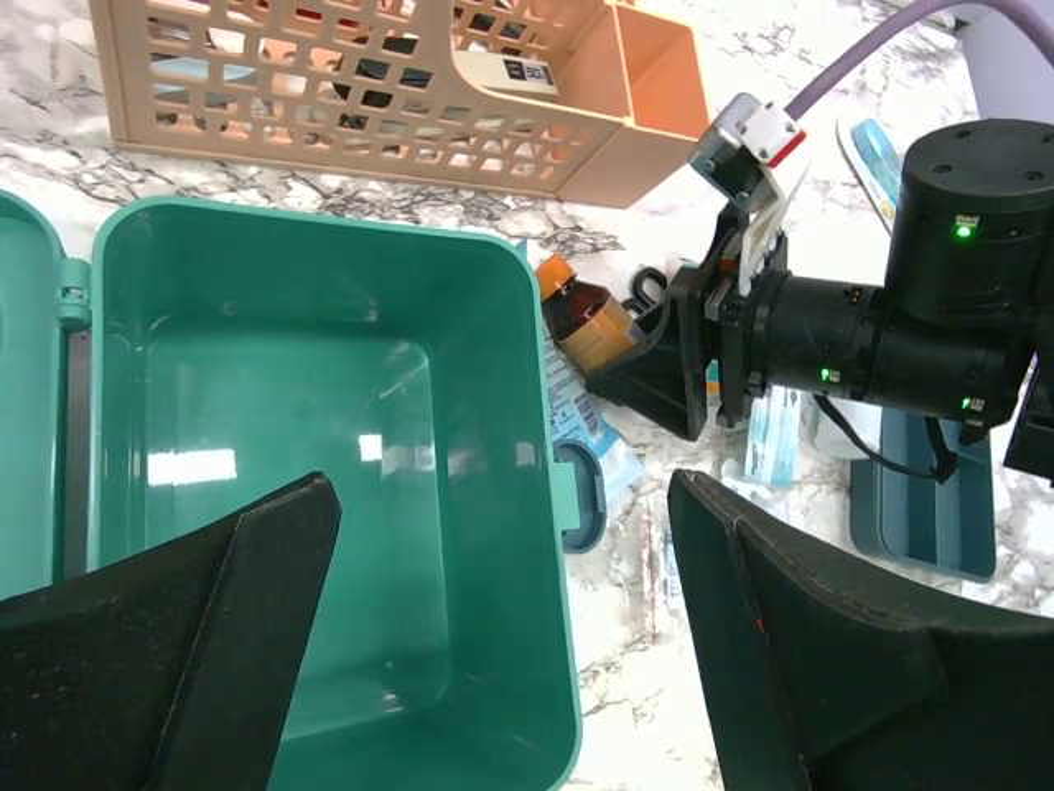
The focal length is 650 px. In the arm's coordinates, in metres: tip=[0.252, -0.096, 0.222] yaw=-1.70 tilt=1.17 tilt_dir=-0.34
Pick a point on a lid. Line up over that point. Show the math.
Lid: pixel (35, 267)
Where the gripper would land: (334, 531)
Offset right in the image ≈ -0.121 m
Offset up in the image ≈ 0.081 m
Image right, in the arm's axes = (cos(yaw), sin(yaw)) = (cos(-1.70), sin(-1.70)) = (-0.129, -0.992)
Image up, in the arm's axes = (-sin(yaw), cos(yaw)) = (0.992, -0.129)
Move = offset right × image right + offset up × image up = -0.121 × (-0.129, -0.992) + 0.081 × (0.992, -0.129) = (0.096, 0.110) m
New position = tip + move = (0.252, -0.096) + (0.096, 0.110) = (0.348, 0.014) m
Distance to move = √(0.096² + 0.110²) = 0.146 m
Already lined up (within 0.02 m)? 0.146 ≥ 0.02, so no
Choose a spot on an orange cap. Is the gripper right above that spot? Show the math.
Orange cap: pixel (554, 272)
Where the gripper would land: (334, 531)
Offset right in the image ≈ 0.111 m
Offset up in the image ≈ 0.150 m
Image right, in the arm's axes = (cos(yaw), sin(yaw)) = (cos(-1.70), sin(-1.70)) = (-0.129, -0.992)
Image up, in the arm's axes = (-sin(yaw), cos(yaw)) = (0.992, -0.129)
Move = offset right × image right + offset up × image up = 0.111 × (-0.129, -0.992) + 0.150 × (0.992, -0.129) = (0.134, -0.129) m
New position = tip + move = (0.252, -0.096) + (0.134, -0.129) = (0.386, -0.225) m
Distance to move = √(0.134² + (-0.129)²) = 0.186 m
Lined up (within 0.02 m)? 0.186 ≥ 0.02, so no
